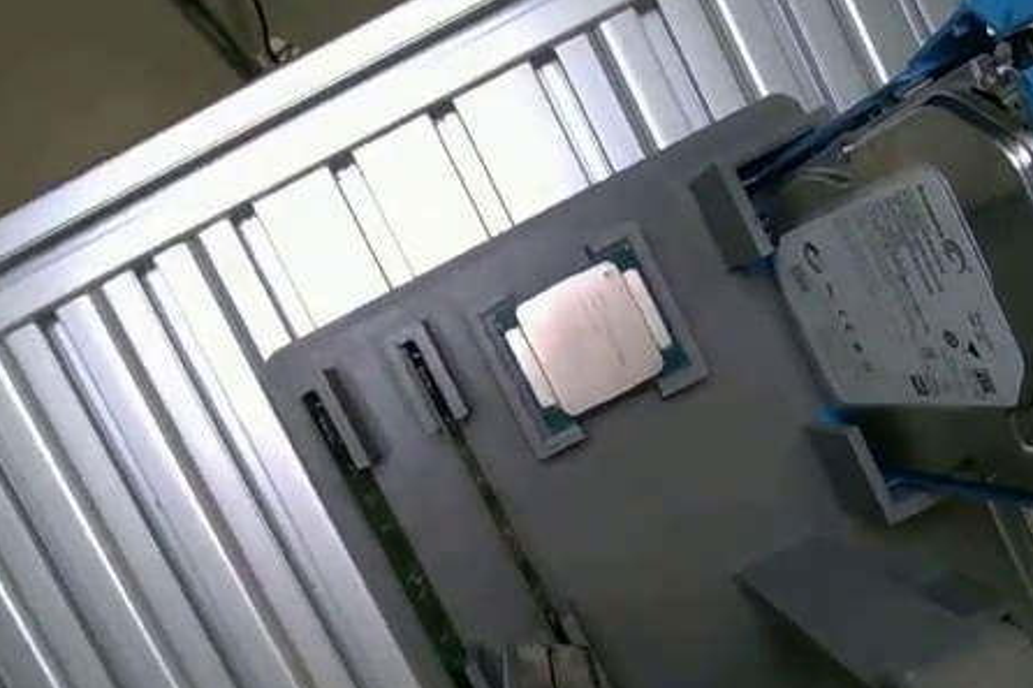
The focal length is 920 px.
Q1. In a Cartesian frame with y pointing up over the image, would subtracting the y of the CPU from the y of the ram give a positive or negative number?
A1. negative

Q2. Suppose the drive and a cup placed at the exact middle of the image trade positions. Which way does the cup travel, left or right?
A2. right

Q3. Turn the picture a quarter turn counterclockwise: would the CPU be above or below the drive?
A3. below

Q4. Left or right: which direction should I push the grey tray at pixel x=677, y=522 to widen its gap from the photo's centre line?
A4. right

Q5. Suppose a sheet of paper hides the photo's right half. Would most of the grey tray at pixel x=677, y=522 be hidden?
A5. yes

